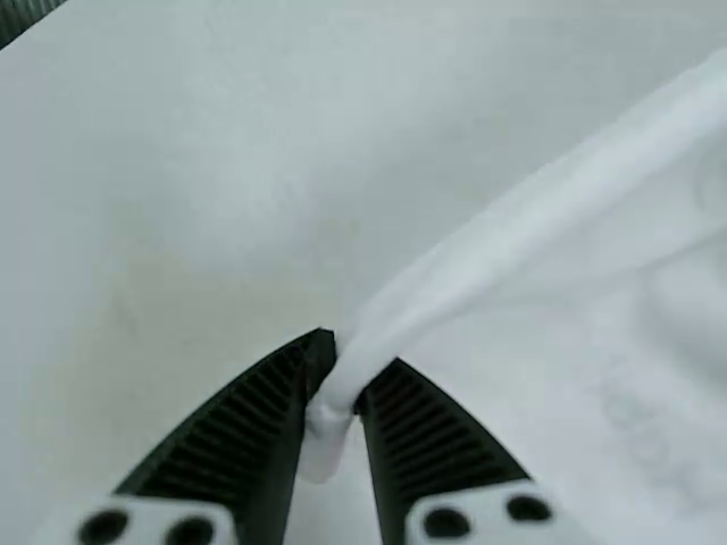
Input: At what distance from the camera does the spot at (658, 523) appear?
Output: It's roughly 0.187 m from the lens.
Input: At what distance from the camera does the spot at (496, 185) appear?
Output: It's roughly 0.203 m from the lens.
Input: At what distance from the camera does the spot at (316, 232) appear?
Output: It's roughly 0.226 m from the lens.
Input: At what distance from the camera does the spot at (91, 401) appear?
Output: It's roughly 0.263 m from the lens.
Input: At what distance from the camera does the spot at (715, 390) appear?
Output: It's roughly 0.180 m from the lens.
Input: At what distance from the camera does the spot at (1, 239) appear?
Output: It's roughly 0.280 m from the lens.
